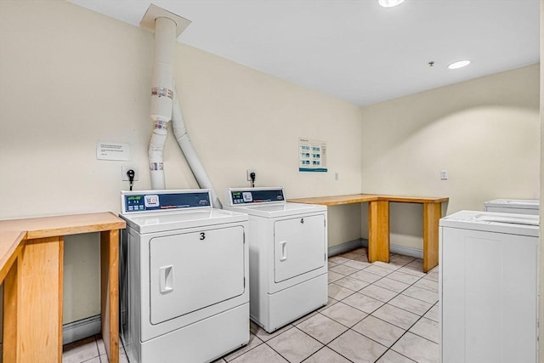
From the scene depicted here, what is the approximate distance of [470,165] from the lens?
322cm

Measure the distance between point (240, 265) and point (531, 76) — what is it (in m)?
3.57

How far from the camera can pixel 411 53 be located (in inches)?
99.9

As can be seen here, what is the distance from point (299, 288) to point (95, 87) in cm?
215

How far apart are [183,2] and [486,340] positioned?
263 centimetres

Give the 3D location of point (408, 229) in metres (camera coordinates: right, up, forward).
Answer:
(1.95, -0.68, 3.75)

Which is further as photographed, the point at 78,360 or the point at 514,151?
the point at 514,151

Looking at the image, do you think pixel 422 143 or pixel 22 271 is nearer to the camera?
pixel 22 271

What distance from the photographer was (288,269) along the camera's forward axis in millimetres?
2010

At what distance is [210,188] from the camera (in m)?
2.31

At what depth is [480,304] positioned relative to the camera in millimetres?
1273

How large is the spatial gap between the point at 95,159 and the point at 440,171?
3836 millimetres

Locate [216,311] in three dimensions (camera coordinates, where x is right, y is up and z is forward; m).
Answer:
(-0.35, -0.81, 1.63)

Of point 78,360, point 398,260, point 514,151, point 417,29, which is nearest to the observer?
point 78,360

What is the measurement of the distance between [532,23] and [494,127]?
129 centimetres

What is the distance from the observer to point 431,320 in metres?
2.06

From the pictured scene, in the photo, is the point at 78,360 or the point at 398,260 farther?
the point at 398,260

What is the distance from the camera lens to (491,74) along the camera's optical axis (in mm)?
3047

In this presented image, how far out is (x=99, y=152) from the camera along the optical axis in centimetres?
191

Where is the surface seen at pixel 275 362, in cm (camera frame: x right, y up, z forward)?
(2, -111, 161)

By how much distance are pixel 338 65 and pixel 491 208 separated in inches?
82.8

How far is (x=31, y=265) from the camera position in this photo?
4.29ft

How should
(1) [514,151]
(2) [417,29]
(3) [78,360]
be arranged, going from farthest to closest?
(1) [514,151], (2) [417,29], (3) [78,360]
